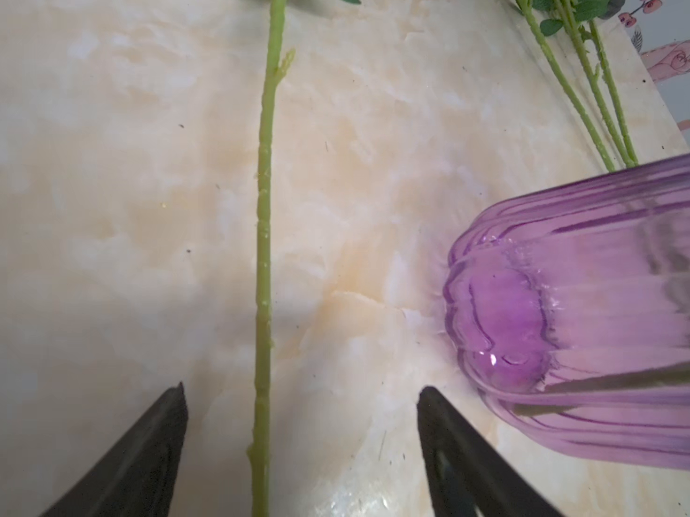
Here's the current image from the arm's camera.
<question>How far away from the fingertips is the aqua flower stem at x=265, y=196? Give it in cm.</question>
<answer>About 7.5 centimeters straight-line.</answer>
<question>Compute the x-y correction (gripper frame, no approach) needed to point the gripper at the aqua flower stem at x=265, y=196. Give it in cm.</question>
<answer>Go 1.6 centimeters left and 3.9 centimeters up.</answer>
